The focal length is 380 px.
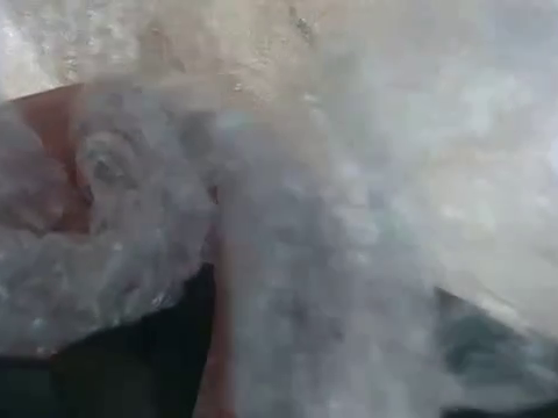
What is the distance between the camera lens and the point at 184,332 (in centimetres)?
7.3

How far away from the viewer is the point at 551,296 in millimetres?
188

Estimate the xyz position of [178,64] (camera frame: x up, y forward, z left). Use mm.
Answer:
(64, 164, 45)

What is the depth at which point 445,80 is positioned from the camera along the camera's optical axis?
0.17 m

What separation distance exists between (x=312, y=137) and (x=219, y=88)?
4.7cm

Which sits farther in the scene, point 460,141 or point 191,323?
point 460,141

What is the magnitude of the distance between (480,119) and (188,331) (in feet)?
0.52

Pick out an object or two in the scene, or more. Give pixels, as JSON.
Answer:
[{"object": "pink mug", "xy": [56, 151]}]

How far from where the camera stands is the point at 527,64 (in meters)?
0.17

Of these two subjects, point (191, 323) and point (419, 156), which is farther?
point (419, 156)

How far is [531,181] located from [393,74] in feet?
0.26

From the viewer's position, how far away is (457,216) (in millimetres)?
179

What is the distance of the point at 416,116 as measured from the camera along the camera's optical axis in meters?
0.17

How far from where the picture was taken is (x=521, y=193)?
179 millimetres

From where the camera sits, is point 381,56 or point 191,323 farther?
point 381,56

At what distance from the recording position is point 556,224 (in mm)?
182

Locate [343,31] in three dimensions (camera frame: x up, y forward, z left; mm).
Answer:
(76, 164, -28)

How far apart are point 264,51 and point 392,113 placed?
6.3cm
